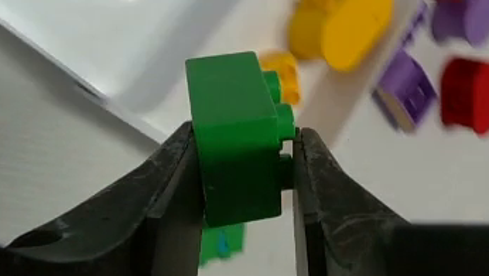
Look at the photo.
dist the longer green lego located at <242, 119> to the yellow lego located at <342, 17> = 8.0 in
